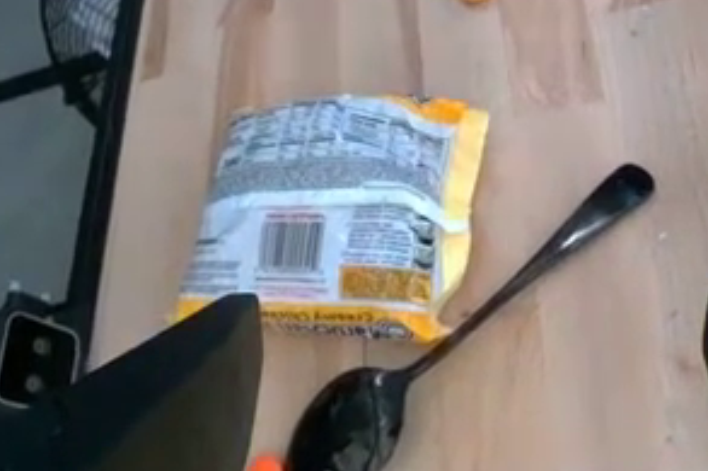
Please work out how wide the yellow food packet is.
That'd be about 12.1 centimetres.
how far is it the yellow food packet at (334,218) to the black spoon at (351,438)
That's roughly 9.1 centimetres.
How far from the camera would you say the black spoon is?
Roughly 32.0 centimetres from the viewpoint.
